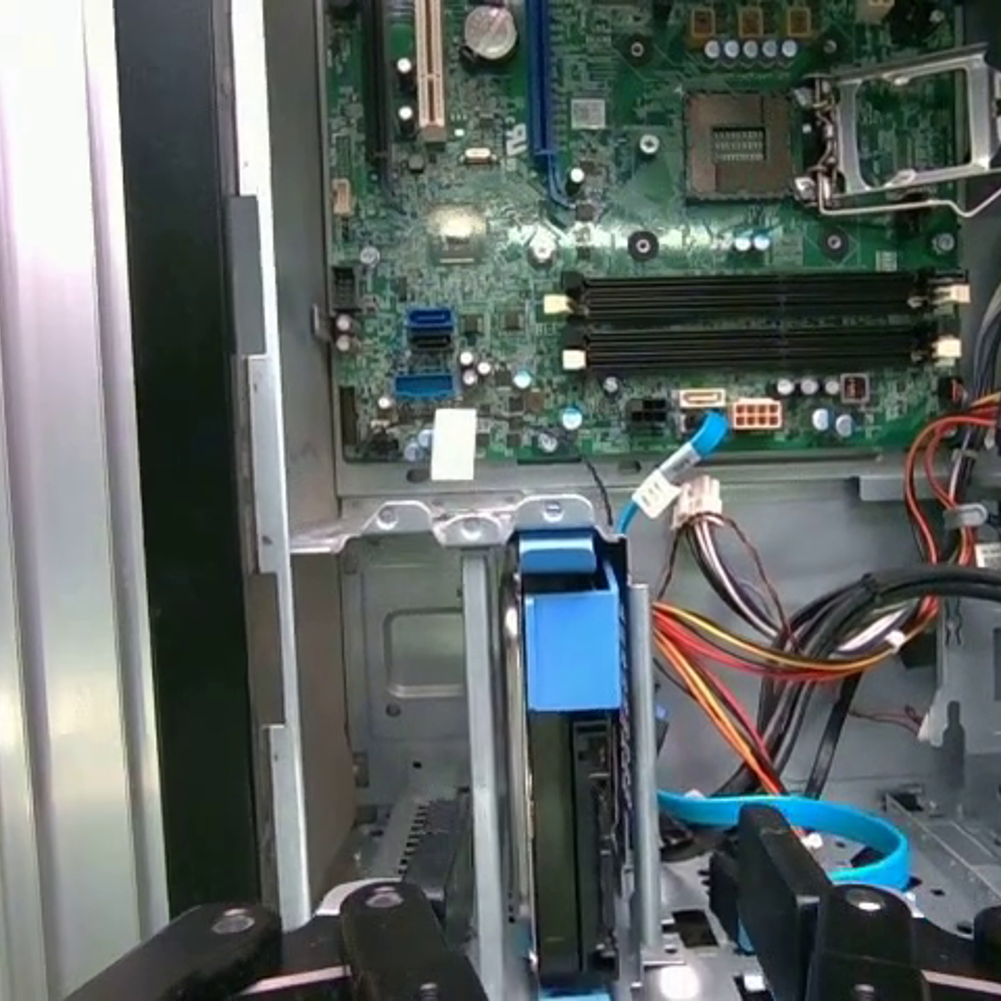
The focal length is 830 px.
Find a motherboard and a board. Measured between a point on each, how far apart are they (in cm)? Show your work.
Motherboard: pixel (587, 255), depth: about 31.7 cm
Board: pixel (438, 230), depth: about 31.3 cm
Gap in the image plane: about 5.7 cm
Depth gap = 31.7 - 31.3 = 0.4 cm
Straight-line distance = sqrt(gap in the image plane^2 + depth gap^2) = sqrt(5.7^2 + 0.4^2) = 5.7 cm
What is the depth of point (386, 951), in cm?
9.7
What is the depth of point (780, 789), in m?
0.27
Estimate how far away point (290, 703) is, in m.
0.17
